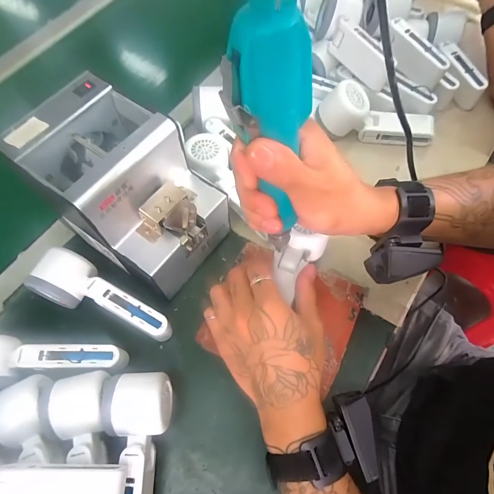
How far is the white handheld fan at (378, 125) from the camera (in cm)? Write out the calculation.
Endpoints: (315, 107), (434, 122)
Physical size ≈ 17.0 cm
Size in pixels = sqrt((434 - 315)^2 + (122 - 107)^2) = 120 px
Focal length ≈ 320 px
Distance = focal length * physical size / size in pixels = 320 * 17.0 / 120 = 45.3 cm
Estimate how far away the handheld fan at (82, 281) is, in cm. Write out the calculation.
Endpoints: (37, 264), (172, 331)
Physical size ≈ 16.9 cm
Size in pixels = sqrt((172 - 37)^2 + (331 - 264)^2) = 151 px
Distance = focal length * physical size / size in pixels = 320 * 16.9 / 151 = 35.8 cm
